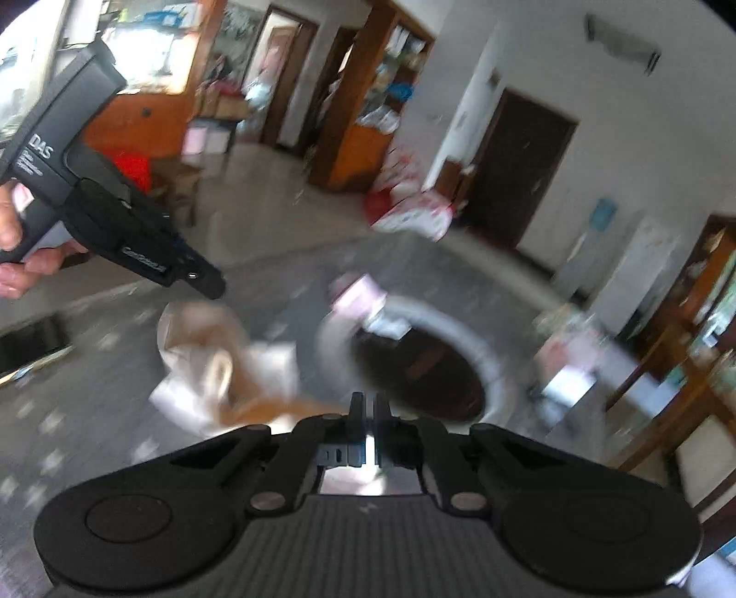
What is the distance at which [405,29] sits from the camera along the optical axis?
2.55 meters

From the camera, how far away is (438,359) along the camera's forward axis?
53.8 cm

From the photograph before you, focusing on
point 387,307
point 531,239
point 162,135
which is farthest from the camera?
point 531,239

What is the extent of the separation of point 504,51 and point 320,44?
2413mm

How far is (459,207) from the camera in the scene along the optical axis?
403.7 centimetres

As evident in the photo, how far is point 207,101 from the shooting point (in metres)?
2.95

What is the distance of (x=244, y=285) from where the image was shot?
1.679ft

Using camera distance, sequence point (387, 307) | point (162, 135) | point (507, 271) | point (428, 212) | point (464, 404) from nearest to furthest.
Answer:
point (464, 404) < point (387, 307) < point (162, 135) < point (428, 212) < point (507, 271)

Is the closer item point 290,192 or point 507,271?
point 290,192

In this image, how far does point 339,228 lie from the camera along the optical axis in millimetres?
2735

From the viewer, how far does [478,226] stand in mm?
4275

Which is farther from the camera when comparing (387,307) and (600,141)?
(600,141)

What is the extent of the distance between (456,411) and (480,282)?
52.1cm

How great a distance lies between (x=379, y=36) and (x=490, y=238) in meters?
2.85

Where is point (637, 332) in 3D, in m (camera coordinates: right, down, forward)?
(3.247, 0.175, 3.166)

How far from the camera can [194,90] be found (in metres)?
1.55

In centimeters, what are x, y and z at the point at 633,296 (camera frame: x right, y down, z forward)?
(296.9, -24.4, 296.5)

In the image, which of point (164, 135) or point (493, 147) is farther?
point (493, 147)

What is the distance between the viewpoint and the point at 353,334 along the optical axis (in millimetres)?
515

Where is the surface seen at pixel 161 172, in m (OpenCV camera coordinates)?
(-1.175, -0.831, 1.559)

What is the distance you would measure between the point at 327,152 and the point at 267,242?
1592 millimetres

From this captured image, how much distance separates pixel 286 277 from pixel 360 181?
335.2 cm

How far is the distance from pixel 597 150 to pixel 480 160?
158.6cm
